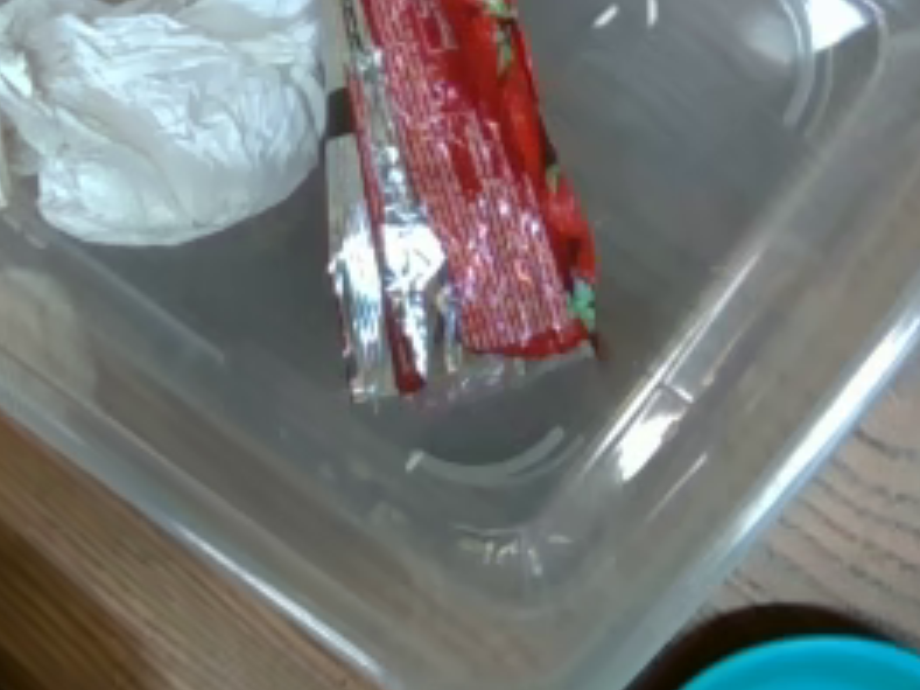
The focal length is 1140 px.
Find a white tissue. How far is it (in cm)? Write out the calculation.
Position in the image: (145, 99)
Edge pixels: (113, 8), (199, 238)
Apparent size = √((199 - 113)² + (238 - 8)²) = 246 px
Real size ≈ 5.4 cm
Depth = focal length · real size / apparent size = 1140 · 5.4 / 246 = 25.0 cm
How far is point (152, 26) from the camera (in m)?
0.247
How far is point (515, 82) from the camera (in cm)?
23.9
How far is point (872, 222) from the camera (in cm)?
27.7
